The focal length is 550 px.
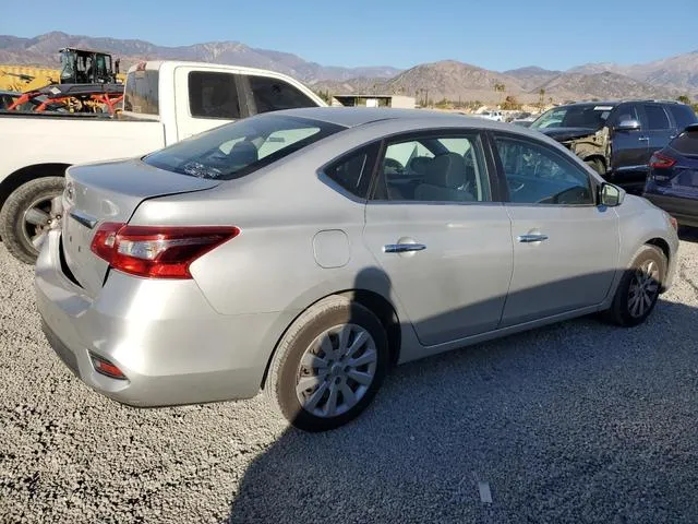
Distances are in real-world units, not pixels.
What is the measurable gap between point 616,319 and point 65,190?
398 centimetres

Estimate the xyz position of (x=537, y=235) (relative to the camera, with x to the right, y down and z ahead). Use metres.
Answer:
(1.17, -0.17, 3.40)

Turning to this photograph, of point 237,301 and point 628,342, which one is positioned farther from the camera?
point 628,342

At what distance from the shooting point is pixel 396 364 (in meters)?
3.08

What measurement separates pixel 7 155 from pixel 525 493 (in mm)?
4898

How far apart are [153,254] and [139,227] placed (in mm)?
132

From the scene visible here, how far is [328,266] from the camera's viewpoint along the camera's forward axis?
256cm

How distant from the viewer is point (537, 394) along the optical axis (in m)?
3.35

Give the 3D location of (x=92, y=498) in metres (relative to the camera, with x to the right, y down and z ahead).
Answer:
(-1.08, 0.99, 2.30)

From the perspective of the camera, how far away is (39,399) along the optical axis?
3.01 m

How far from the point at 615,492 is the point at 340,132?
2190 millimetres

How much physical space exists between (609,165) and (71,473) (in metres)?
9.62

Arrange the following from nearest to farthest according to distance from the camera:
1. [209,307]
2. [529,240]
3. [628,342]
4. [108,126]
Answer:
[209,307], [529,240], [628,342], [108,126]

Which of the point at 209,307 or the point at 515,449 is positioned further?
the point at 515,449

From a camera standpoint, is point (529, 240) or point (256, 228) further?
point (529, 240)

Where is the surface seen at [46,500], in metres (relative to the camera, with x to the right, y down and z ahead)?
(-1.26, 0.99, 2.27)

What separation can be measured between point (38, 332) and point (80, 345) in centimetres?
169

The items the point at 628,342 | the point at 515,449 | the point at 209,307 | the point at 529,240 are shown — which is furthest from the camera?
the point at 628,342

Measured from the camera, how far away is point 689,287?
5.47 metres

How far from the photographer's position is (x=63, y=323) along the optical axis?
2.52 m

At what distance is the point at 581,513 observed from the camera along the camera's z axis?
2.37 meters

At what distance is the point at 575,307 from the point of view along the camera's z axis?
3.86m

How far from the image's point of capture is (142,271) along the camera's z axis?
2.23 metres
